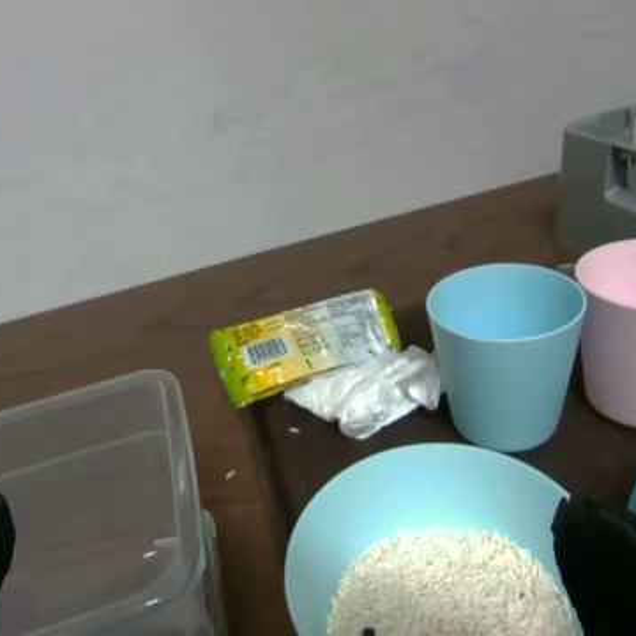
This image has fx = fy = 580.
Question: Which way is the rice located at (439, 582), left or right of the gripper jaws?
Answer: right

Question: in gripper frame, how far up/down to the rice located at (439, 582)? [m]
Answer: down 0.13 metres

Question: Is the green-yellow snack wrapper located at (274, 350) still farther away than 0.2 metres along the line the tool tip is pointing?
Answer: yes

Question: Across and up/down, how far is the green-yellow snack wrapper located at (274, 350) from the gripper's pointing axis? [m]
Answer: left 0.01 metres, down 0.11 metres

